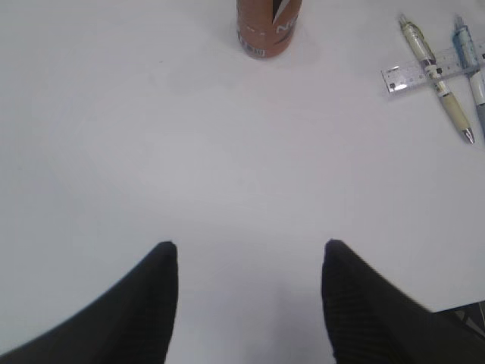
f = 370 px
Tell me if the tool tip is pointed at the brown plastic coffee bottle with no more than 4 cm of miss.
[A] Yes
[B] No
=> B
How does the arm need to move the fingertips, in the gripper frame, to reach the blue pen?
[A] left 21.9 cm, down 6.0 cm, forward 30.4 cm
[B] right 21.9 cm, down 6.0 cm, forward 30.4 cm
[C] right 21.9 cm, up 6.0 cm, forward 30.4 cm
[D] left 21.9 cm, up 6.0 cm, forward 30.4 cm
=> C
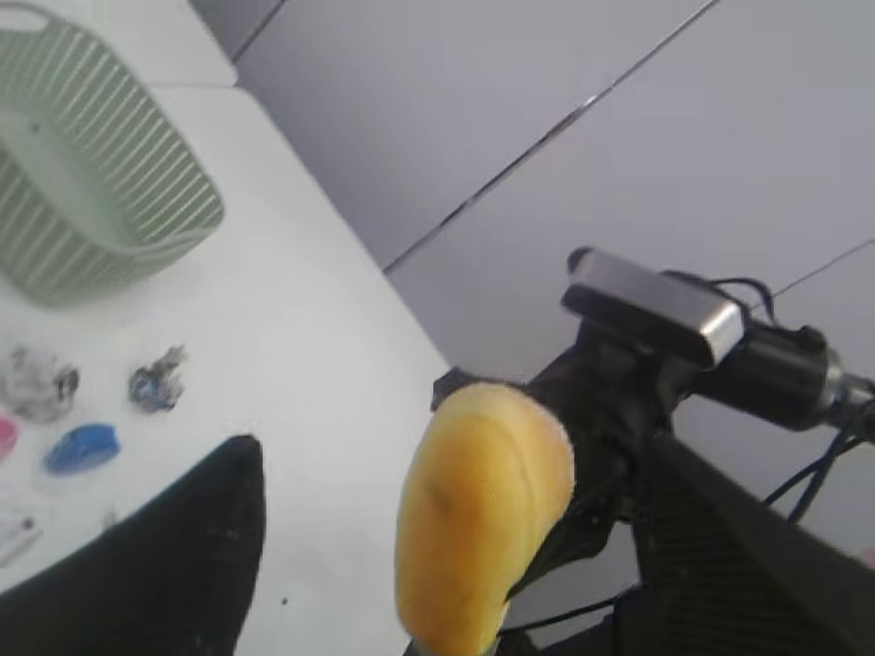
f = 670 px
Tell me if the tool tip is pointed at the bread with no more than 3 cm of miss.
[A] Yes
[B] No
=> B
